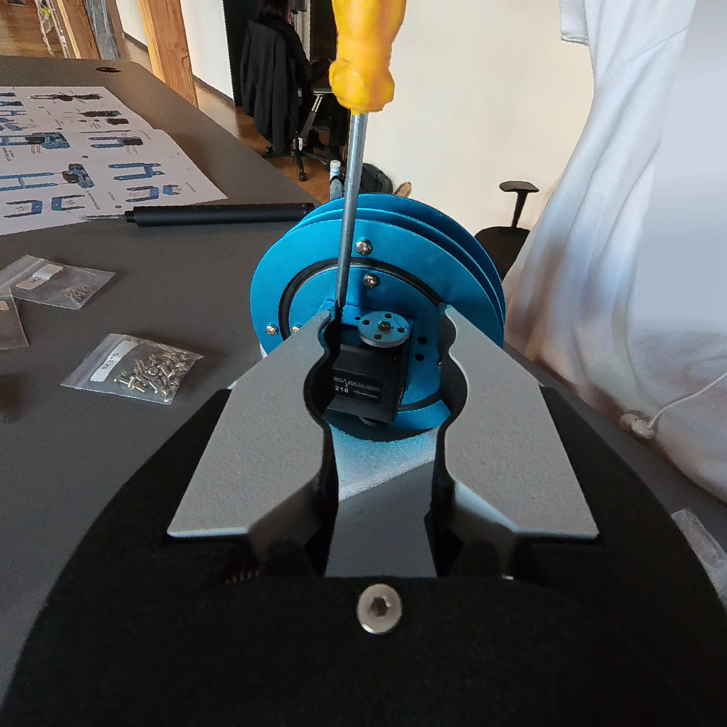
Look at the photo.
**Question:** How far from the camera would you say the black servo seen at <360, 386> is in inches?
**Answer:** 6.2 inches or so.

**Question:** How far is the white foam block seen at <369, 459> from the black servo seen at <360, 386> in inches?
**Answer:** My estimate is 2.4 inches.

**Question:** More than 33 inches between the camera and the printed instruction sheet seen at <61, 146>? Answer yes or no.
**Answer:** No

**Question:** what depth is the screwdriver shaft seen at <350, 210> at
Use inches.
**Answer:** 4.7 inches or so.

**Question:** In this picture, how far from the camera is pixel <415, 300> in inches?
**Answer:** Roughly 5.8 inches from the viewpoint.

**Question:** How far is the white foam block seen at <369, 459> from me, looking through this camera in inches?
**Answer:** 8.0 inches or so.

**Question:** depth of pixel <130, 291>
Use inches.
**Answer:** Depth: 10.9 inches.

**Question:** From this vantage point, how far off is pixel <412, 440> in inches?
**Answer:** Depth: 8.4 inches.

